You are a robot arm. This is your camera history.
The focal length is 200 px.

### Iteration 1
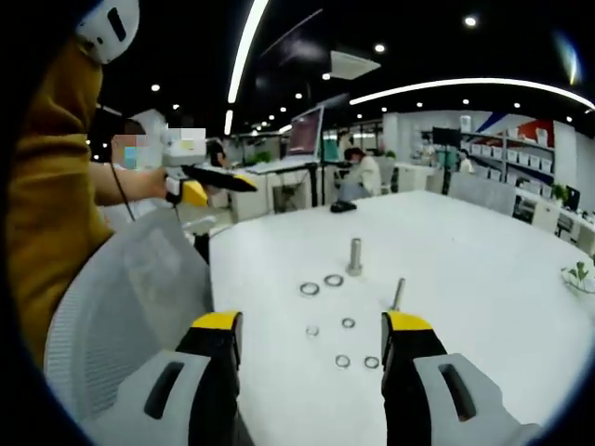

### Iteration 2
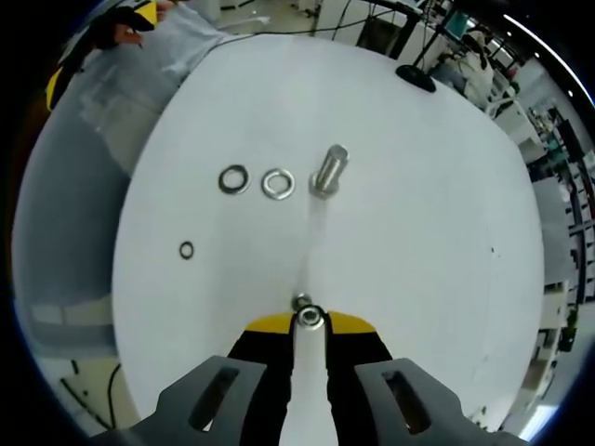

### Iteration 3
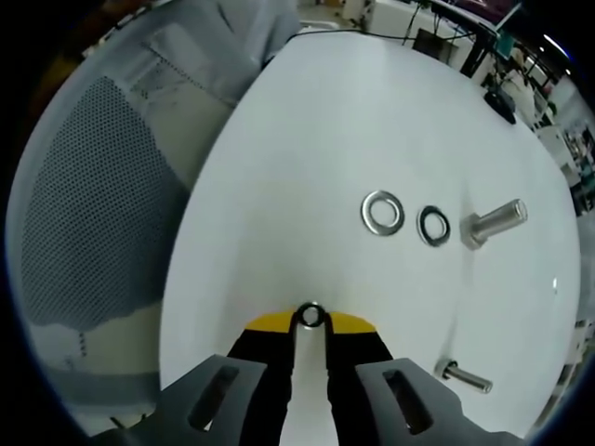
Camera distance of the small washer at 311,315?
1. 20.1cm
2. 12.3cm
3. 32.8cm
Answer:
2.
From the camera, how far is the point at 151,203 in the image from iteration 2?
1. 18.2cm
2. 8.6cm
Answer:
1.
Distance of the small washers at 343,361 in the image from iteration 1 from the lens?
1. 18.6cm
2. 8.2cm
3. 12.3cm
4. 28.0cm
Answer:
1.
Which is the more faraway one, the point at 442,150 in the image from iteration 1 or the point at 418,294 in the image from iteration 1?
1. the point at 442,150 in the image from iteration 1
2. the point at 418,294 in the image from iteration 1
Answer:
1.
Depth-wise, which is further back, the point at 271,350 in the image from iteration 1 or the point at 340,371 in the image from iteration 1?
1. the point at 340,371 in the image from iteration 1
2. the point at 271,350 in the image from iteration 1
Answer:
2.
